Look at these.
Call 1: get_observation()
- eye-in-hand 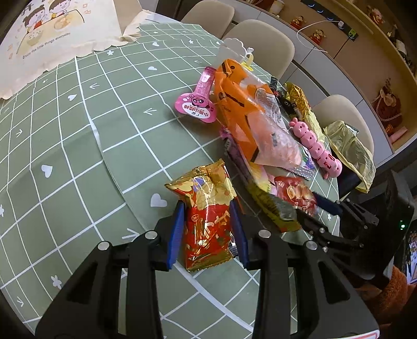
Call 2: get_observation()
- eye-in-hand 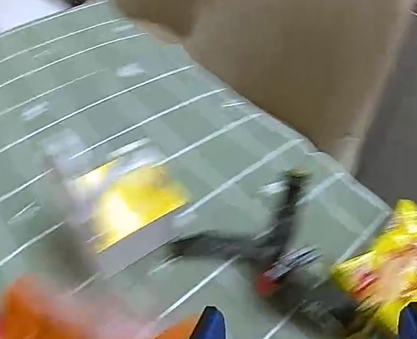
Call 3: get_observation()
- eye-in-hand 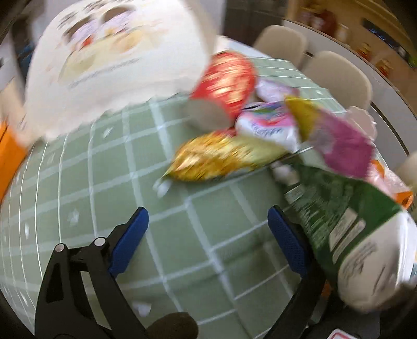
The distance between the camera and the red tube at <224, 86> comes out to 136 mm.
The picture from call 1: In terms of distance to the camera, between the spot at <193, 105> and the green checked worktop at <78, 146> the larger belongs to the spot at <193, 105>.
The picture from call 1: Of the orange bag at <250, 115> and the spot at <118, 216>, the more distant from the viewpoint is the orange bag at <250, 115>.
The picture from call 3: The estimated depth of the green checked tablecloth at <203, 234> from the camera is 118 mm.
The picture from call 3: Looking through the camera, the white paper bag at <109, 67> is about 174 mm away.
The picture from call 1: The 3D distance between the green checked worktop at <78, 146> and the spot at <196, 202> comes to 135 mm.
